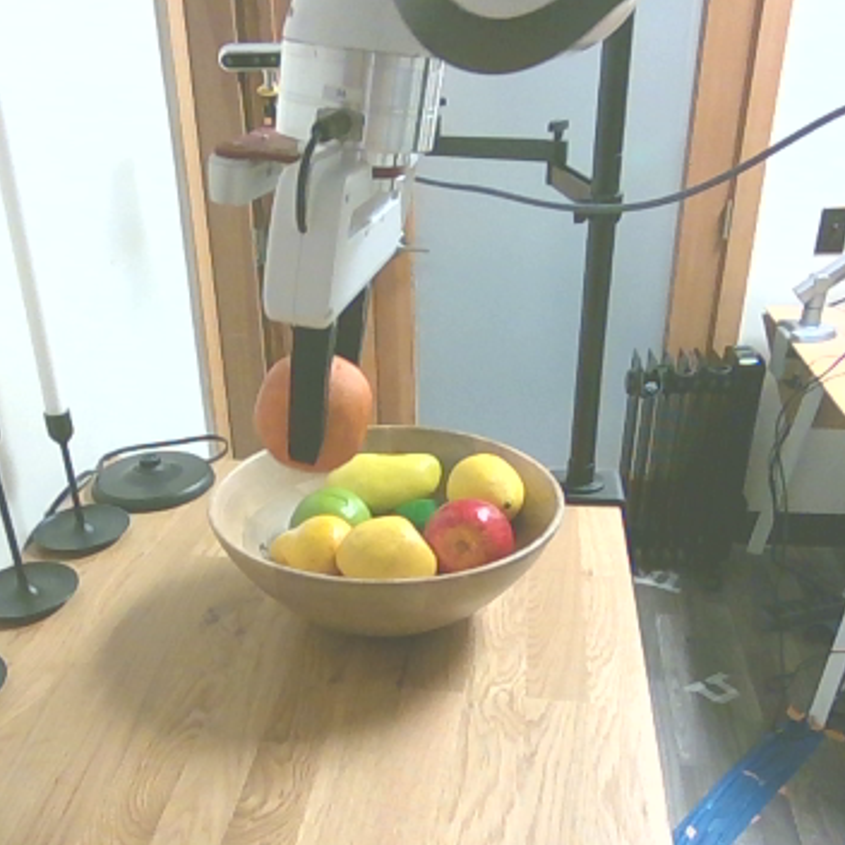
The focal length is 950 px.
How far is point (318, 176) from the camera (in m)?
0.45
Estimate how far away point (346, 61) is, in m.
0.46
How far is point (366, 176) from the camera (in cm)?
48.7
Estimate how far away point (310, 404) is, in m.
0.56
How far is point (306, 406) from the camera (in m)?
0.56
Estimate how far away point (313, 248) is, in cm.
45.7
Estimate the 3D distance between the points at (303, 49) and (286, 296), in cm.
12.3
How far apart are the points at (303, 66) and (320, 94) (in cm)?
1.7
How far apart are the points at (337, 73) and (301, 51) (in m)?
0.02
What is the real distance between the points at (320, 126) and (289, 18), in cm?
8.0
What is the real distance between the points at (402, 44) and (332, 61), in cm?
3.4
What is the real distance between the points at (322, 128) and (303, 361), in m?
0.13
